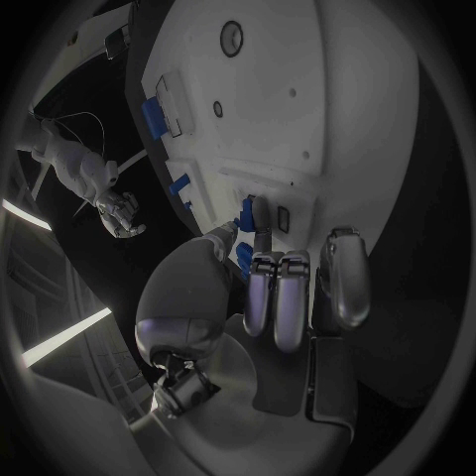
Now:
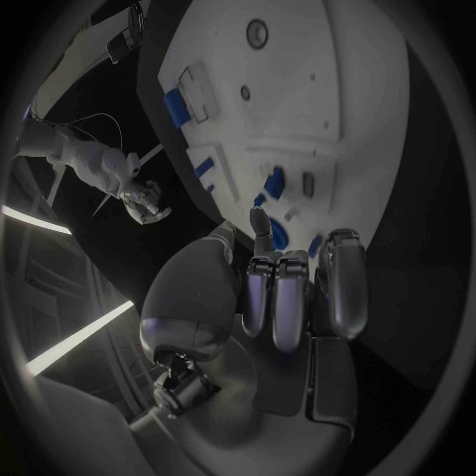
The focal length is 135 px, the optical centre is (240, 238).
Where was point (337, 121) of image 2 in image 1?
[321, 150]
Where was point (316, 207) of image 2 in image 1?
[292, 243]
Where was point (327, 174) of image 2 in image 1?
[305, 210]
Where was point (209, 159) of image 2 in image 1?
[186, 175]
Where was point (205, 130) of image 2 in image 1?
[182, 144]
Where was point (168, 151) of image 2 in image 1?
[151, 158]
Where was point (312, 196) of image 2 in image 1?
[288, 232]
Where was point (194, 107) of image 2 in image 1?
[170, 120]
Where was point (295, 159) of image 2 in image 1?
[269, 189]
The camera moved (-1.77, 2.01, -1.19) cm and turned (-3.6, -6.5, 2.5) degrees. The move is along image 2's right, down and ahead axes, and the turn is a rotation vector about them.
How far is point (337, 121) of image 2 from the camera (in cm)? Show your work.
In image 1: (321, 150)
Lens distortion: too large to triangulate
Depth ≈ 6.6 cm
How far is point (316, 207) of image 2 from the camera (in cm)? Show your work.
In image 1: (292, 243)
Lens distortion: too large to triangulate
Depth ≈ 12.9 cm
